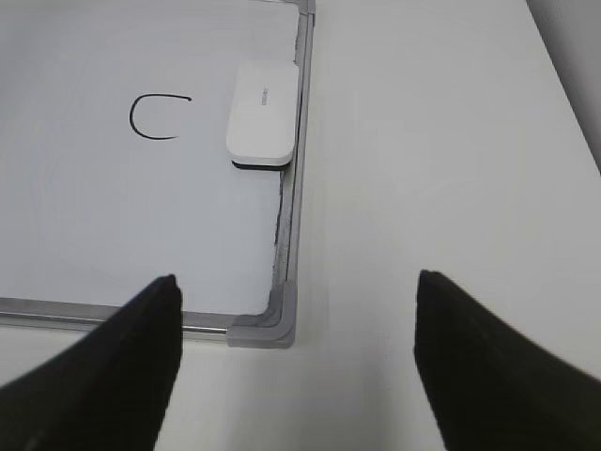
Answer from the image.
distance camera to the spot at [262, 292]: 35 cm
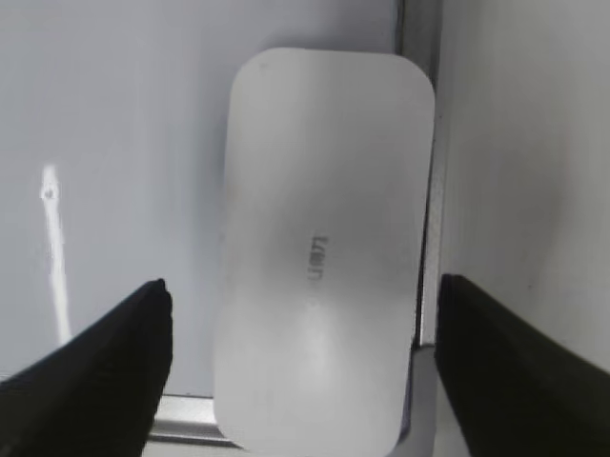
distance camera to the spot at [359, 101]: 15 cm
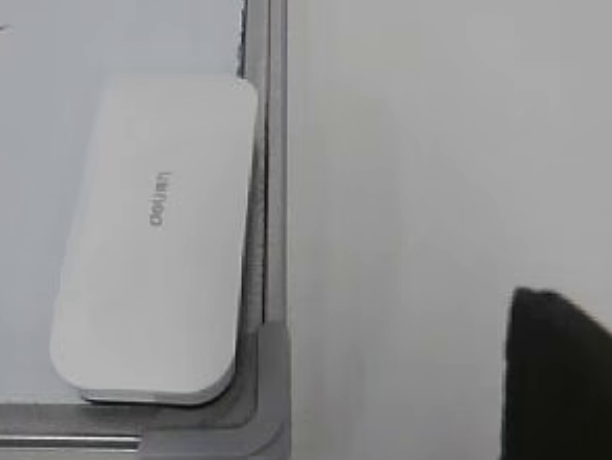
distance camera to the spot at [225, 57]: 42 cm
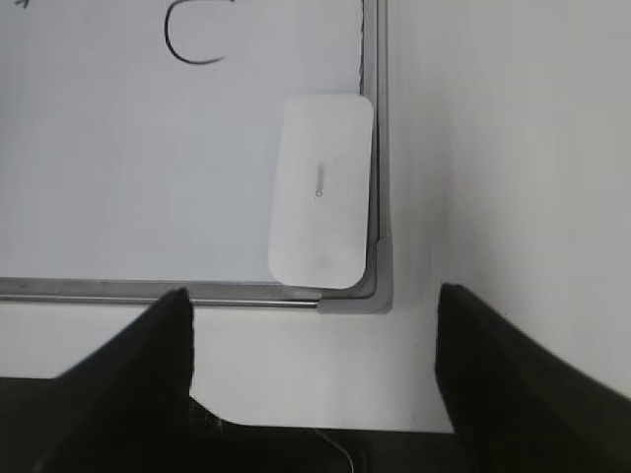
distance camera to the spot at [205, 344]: 32 cm
